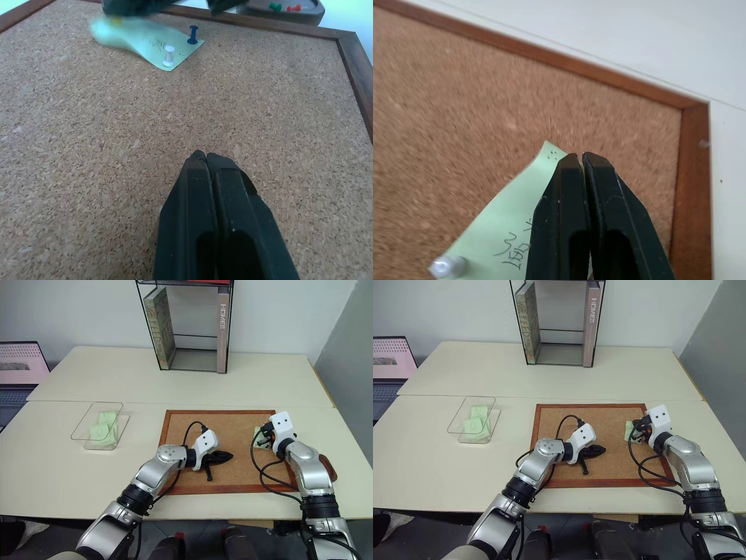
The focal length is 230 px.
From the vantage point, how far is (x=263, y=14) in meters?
0.23

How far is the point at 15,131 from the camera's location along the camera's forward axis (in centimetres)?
11.3

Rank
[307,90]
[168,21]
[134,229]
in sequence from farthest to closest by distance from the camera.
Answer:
[168,21] > [307,90] > [134,229]

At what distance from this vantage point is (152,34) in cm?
18.0

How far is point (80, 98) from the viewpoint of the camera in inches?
5.14

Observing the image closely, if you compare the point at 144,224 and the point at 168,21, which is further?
the point at 168,21

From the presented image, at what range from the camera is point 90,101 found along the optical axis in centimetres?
12.9

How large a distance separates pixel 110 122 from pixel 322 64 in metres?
0.15

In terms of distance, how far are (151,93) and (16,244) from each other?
95mm

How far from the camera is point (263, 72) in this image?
0.16 meters

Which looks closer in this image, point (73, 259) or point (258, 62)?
point (73, 259)

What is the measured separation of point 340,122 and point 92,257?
14.1 cm

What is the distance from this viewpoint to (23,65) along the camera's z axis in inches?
5.82

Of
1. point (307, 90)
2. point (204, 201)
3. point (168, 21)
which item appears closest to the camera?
point (204, 201)

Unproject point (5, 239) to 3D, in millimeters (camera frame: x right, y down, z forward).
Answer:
(-66, 35, 82)

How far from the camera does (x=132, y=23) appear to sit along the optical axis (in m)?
0.18

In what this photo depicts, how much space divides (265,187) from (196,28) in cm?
13.2

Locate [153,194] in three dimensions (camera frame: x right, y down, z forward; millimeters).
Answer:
(-13, 22, 96)

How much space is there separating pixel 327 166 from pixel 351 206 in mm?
20

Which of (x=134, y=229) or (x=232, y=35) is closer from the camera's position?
(x=134, y=229)

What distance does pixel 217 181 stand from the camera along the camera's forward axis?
0.07 metres

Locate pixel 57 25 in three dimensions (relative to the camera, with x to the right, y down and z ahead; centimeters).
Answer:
(-10.6, -9.5, 18.4)

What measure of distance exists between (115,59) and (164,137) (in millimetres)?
80
